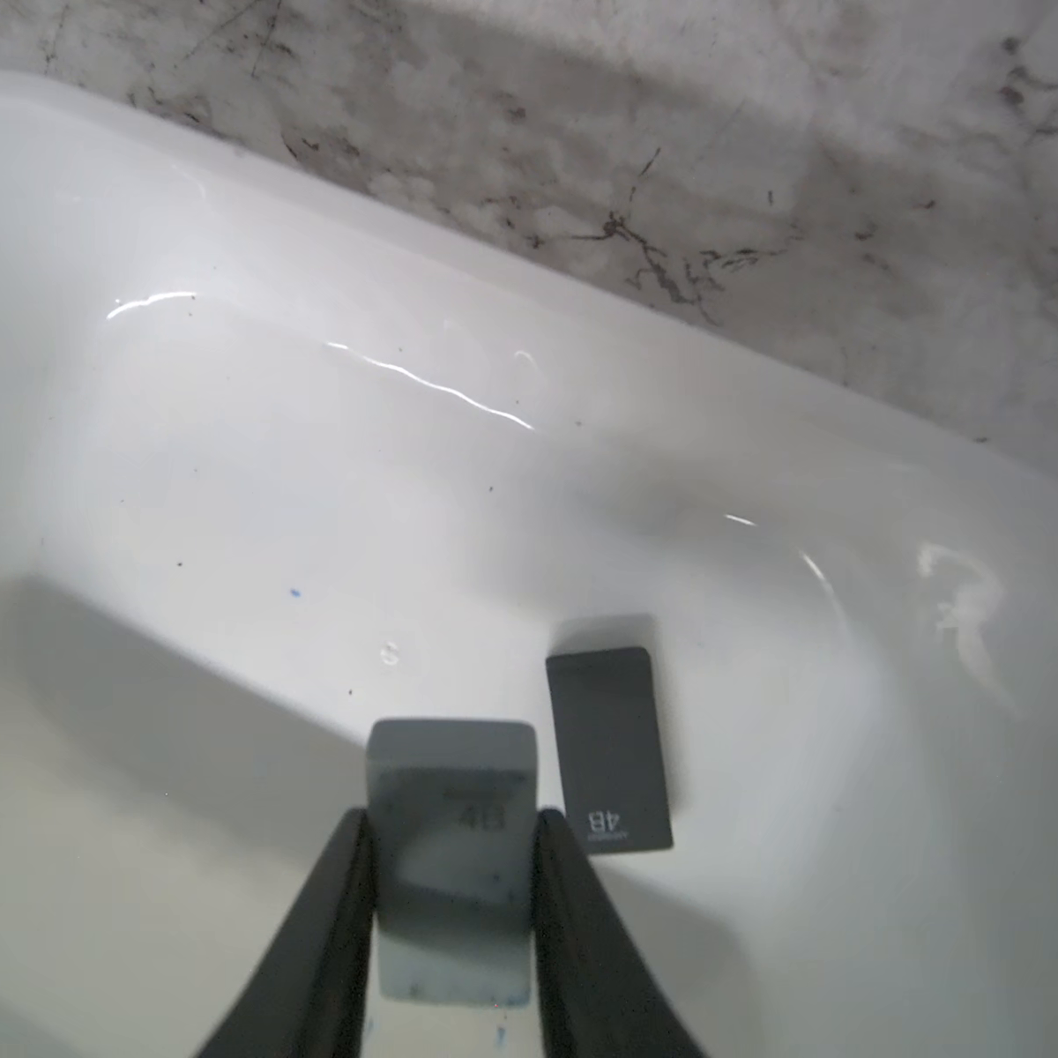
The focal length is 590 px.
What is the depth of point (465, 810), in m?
0.086
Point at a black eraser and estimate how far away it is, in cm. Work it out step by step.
Pixel: (605, 681)
Endpoints: (597, 651), (622, 851)
Size in the image = √((622 - 597)² + (851 - 651)²) = 202 px
True size ≈ 4.7 cm
Depth = focal length · true size / size in the image = 590 · 4.7 / 202 = 13.7 cm
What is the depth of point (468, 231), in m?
0.155
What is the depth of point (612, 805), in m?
0.144
